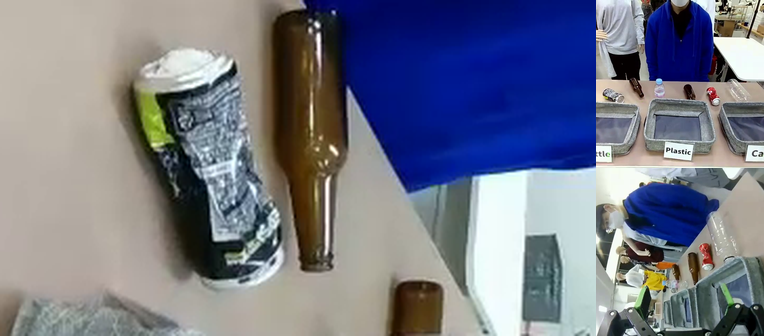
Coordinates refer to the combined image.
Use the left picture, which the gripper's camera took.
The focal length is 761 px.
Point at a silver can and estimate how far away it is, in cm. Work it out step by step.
Position in the image: (210, 171)
Endpoints: (173, 52), (240, 284)
Size in pixels = √((240 − 173)² + (284 − 52)²) = 241 px
Physical size ≈ 13.5 cm
Distance = focal length × physical size ÷ size in pixels = 761 × 13.5 ÷ 241 = 42.6 cm
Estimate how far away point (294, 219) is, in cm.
56.3
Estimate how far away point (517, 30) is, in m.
0.731
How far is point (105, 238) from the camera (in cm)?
37.1
